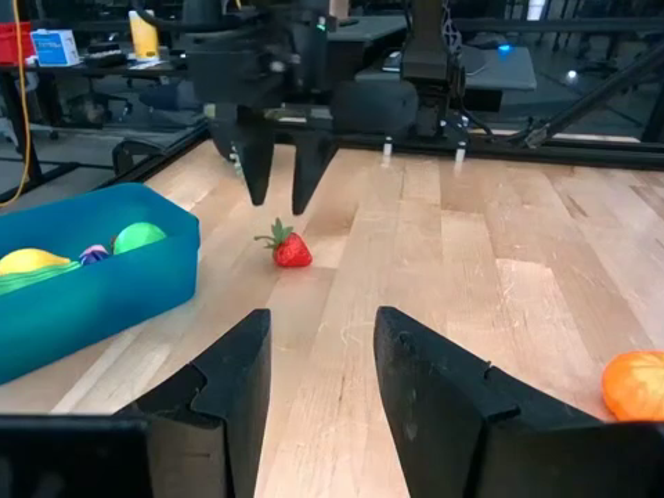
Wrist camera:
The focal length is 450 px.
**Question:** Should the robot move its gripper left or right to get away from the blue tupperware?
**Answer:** Right.

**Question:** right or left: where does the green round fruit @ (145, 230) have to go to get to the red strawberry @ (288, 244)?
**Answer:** Right.

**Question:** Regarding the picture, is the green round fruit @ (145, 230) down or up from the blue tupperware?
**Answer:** Up.

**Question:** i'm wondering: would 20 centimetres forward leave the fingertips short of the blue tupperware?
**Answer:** No.

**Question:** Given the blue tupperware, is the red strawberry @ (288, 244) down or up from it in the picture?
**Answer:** Up.

